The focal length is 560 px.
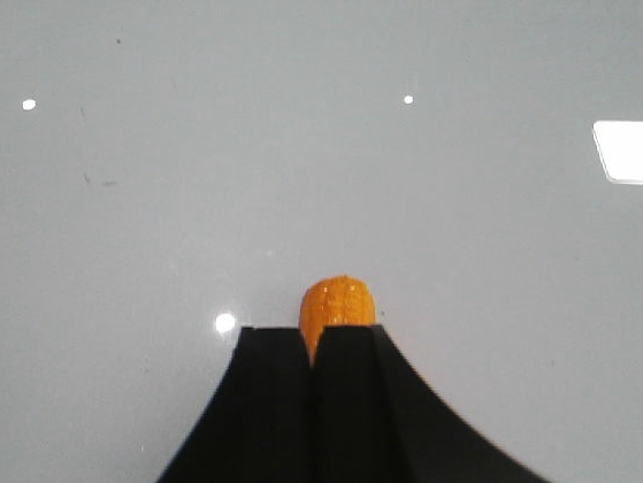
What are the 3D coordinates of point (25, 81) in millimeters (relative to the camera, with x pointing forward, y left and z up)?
(544, 290, 157)

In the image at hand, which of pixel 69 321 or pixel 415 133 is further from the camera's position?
pixel 415 133

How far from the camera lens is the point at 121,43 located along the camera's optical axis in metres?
0.581

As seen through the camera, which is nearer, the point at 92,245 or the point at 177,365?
the point at 177,365

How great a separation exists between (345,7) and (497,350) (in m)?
0.420

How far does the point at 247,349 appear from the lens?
0.108 meters

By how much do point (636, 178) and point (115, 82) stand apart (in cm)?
45.8

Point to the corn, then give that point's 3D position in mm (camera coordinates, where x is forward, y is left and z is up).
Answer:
(337, 299), at (321, -9, -33)

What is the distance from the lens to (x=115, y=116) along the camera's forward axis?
0.503 metres

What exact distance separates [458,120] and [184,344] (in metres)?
0.292

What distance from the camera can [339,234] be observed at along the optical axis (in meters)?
0.407

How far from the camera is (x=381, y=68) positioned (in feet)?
1.755

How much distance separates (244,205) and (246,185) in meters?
0.021

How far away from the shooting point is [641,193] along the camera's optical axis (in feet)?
1.387

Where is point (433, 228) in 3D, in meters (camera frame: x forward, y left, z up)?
(0.409, -0.080, 0.010)

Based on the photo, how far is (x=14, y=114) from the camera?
0.511 meters

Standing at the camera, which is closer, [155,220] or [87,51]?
[155,220]

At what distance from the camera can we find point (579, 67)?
0.524m
